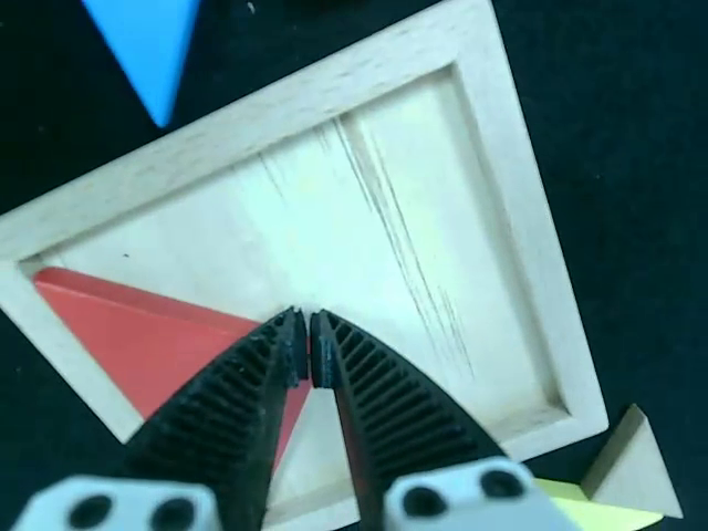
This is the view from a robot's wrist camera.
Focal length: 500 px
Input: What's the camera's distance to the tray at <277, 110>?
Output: Close to 11.3 centimeters.
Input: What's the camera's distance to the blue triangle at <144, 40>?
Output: Close to 10.4 centimeters.
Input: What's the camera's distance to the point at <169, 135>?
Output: Close to 11.3 centimeters.
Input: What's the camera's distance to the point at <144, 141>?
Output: Close to 11.7 centimeters.
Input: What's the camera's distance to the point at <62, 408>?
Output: Close to 14.5 centimeters.
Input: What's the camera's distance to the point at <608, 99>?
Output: Close to 12.4 centimeters.
